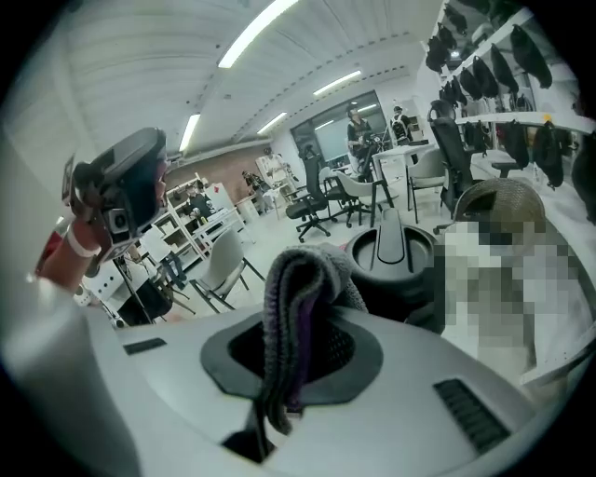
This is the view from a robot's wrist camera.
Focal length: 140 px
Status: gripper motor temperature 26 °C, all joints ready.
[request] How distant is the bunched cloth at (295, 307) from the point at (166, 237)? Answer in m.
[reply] 3.87 m.
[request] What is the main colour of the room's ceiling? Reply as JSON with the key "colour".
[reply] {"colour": "white"}
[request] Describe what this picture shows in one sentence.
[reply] A fisheye view of a bright workspace with chairs, shelves and a few people in the background, and a folded grey and purple cloth held up close in front of a dark round lidded object.
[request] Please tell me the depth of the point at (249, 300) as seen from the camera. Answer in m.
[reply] 1.41 m.
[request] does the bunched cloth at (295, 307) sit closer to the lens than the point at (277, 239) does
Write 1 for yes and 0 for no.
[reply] 1
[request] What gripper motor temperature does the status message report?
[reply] 26 °C
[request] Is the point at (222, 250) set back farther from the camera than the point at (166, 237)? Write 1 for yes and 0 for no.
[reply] 0
